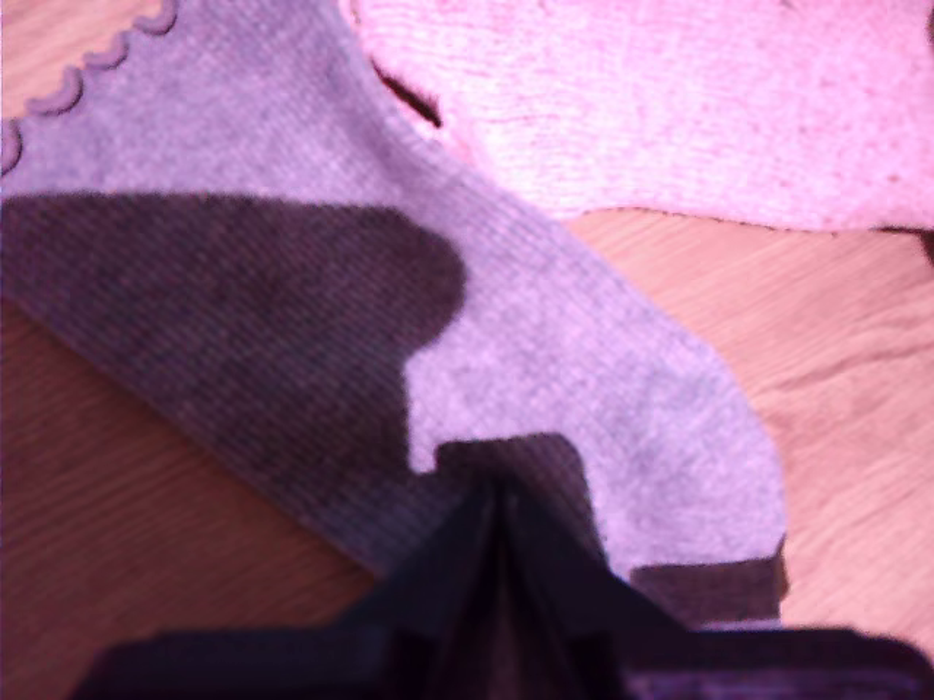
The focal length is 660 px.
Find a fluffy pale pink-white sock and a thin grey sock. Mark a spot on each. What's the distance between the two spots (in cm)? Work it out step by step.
Fluffy pale pink-white sock: at (702, 104), depth ≈ 15.8 cm
Thin grey sock: at (584, 320), depth ≈ 13.8 cm
Gap across the image ≈ 6.1 cm
Depth gap = 15.8 - 13.8 = 2.0 cm
Total distance = √(gap across the image² + depth gap²) = √(6.1² + 2.0²) = 6.4 cm
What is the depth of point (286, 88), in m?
0.13
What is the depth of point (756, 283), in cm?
15.8
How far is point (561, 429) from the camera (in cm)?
13.5
